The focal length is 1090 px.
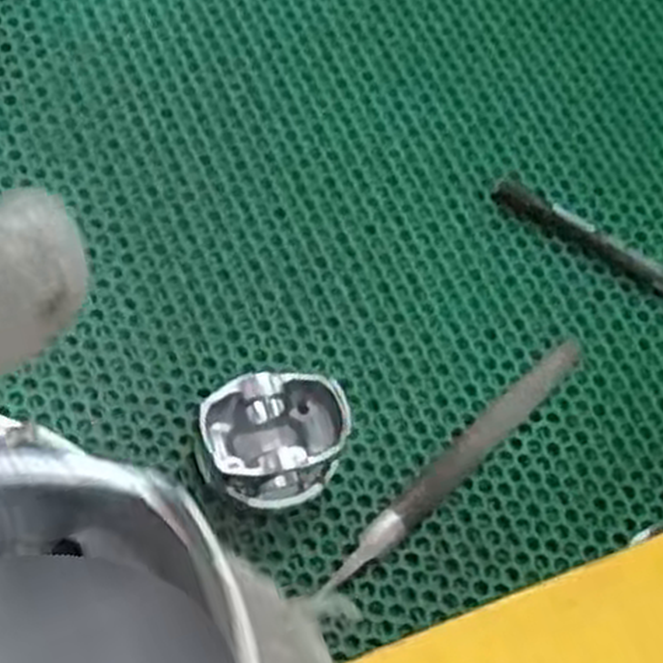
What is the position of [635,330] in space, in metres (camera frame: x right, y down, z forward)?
(0.192, 0.000, 0.715)

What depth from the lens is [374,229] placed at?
714 millimetres

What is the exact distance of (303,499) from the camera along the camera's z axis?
0.604 meters

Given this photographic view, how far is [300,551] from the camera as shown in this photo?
2.005 feet

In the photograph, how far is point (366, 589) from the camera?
2.000 ft

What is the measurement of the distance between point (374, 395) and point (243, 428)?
0.090 meters

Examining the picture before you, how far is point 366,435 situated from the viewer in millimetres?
650

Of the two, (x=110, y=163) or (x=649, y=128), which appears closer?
(x=110, y=163)

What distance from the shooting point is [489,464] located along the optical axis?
65.4cm

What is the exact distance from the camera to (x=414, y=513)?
62.9 cm

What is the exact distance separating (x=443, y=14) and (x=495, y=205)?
161 millimetres

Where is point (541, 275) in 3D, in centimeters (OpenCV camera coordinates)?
(13.4, -3.5, 72.0)

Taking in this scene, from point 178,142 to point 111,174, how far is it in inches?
1.99

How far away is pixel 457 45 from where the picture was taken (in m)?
0.795

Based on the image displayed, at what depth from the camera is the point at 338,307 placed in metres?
0.683

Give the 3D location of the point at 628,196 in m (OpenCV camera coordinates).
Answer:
(0.198, -0.089, 0.760)

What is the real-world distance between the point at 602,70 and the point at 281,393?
368mm

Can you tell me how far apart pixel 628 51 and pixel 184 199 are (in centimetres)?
35.0

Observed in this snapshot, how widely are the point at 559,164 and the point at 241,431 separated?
0.304 metres
